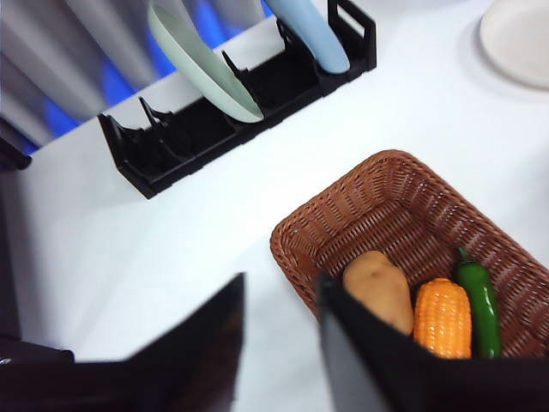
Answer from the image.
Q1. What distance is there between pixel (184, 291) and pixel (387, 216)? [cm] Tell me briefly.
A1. A string stretched from pixel (184, 291) to pixel (387, 216) would measure 27.4 cm.

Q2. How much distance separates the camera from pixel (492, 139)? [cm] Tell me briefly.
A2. The z-distance from the camera to pixel (492, 139) is 50.6 cm.

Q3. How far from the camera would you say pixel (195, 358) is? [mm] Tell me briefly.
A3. Along the camera's viewing axis, pixel (195, 358) is 78 mm out.

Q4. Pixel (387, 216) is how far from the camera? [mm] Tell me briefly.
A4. The distance from the camera to pixel (387, 216) is 481 mm.

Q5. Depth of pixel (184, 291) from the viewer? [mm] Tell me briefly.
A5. Pixel (184, 291) is at a depth of 505 mm.

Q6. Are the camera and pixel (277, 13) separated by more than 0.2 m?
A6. yes

